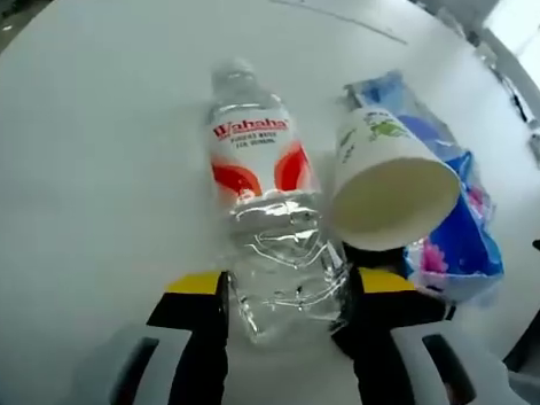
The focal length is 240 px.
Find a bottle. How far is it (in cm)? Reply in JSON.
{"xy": [287, 265], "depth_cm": 9.7}
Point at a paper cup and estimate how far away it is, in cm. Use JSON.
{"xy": [397, 191], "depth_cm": 10.8}
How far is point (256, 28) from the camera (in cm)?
26.4
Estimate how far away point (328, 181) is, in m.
0.179
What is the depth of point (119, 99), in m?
0.164
